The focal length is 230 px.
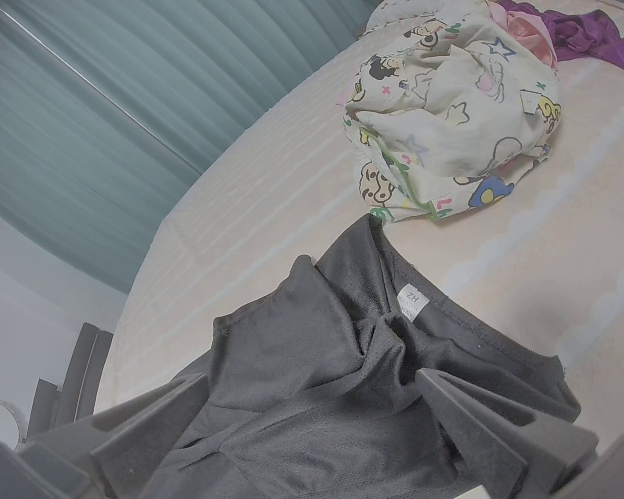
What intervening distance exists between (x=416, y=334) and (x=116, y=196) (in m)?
2.080

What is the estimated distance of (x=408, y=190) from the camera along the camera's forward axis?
146mm

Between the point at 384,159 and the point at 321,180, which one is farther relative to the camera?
the point at 321,180

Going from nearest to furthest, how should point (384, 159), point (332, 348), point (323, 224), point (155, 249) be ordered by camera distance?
point (332, 348) → point (384, 159) → point (323, 224) → point (155, 249)

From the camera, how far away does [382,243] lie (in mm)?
183

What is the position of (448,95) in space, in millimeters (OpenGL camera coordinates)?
(102, 116, -138)

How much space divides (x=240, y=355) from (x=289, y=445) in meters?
0.092

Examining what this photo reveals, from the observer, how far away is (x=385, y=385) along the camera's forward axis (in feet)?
0.348

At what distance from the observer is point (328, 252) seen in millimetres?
197

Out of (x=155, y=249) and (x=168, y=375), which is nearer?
(x=168, y=375)

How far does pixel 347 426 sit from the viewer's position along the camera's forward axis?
101mm

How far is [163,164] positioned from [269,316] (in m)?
1.675

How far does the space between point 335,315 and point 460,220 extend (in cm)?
11.9

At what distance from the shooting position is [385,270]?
15.9 cm

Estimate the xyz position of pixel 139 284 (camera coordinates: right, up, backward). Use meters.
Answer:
(-0.685, -0.131, -0.759)

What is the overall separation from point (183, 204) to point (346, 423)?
110.9cm

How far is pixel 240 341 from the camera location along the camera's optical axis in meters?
0.191

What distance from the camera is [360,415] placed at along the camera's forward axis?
10.2 centimetres

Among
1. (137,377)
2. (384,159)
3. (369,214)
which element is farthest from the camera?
(137,377)

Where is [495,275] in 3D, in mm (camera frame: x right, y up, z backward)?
(117, -15, -121)

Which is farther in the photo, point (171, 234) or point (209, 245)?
point (171, 234)

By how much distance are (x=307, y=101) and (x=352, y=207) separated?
554 millimetres

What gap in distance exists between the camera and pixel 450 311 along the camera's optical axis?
127mm
